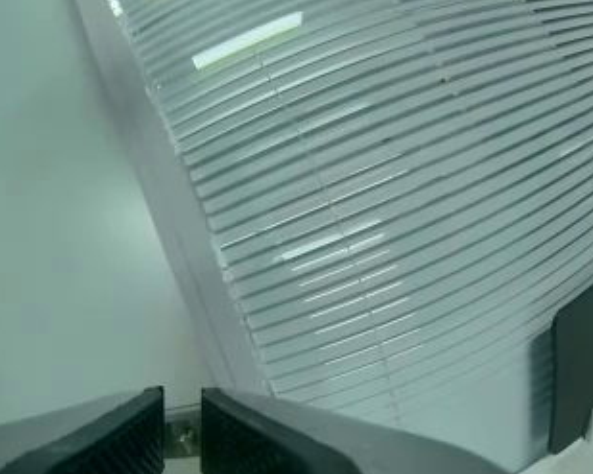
1. depth from camera for the point at (x=133, y=354)
Give it in millimeters. Return JSON.
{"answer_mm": 336}
2. How far are the point at (x=329, y=187) and the point at (x=56, y=227) from each other? Give it in millimeters. Return JSON.
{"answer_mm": 384}
3. How far is the point at (x=329, y=187) from me, looking through this camera? Give it in millimeters. Return JSON.
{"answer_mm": 352}
